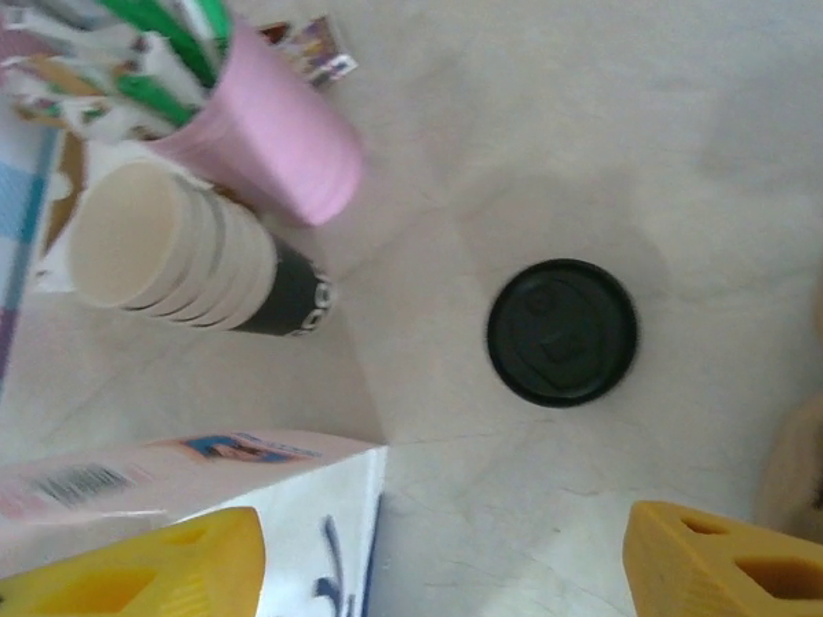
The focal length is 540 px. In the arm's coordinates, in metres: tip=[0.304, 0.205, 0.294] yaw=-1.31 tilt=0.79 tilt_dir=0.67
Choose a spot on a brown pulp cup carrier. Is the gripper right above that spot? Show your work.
Brown pulp cup carrier: at (819, 484)
Going straight down, the gripper lands at: (603, 485)
Offset right in the picture ≈ 0.109 m
Offset up in the picture ≈ 0.001 m
Picture right, in the arm's axes = (cos(yaw), sin(yaw)) = (cos(-1.31), sin(-1.31)) = (0.258, -0.966)
Picture up, in the arm's axes = (-sin(yaw), cos(yaw)) = (0.966, 0.258)
Move = offset right * picture right + offset up * picture up = 0.109 * (0.258, -0.966) + 0.001 * (0.966, 0.258) = (0.029, -0.105) m
Goal = tip + move = (0.304, 0.205) + (0.029, -0.105) = (0.333, 0.100) m
Length of the move = sqrt(0.029^2 + (-0.105)^2) = 0.109 m
Lined up (within 0.02 m)? 0.109 >= 0.02, so no
